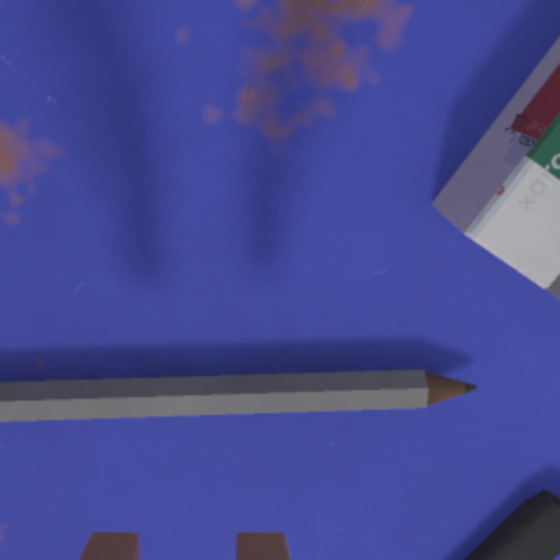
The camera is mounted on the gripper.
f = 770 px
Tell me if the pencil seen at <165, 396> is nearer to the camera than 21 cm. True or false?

True

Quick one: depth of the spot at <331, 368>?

Roughly 17.7 cm

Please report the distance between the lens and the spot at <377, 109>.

Roughly 15.8 cm

